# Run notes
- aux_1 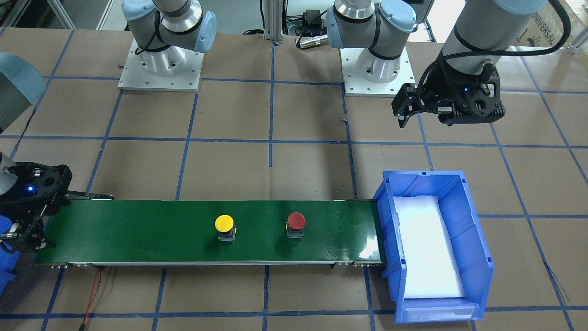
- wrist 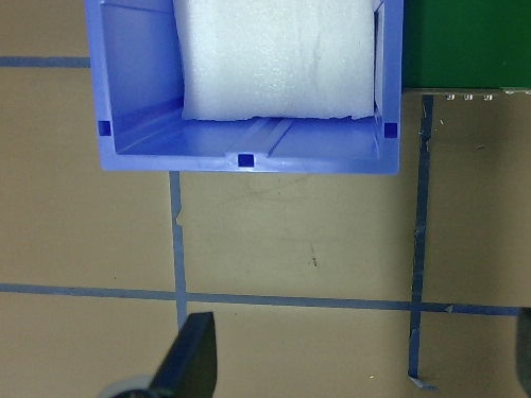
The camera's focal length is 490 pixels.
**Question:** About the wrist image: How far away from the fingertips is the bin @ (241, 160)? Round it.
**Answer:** 18 cm

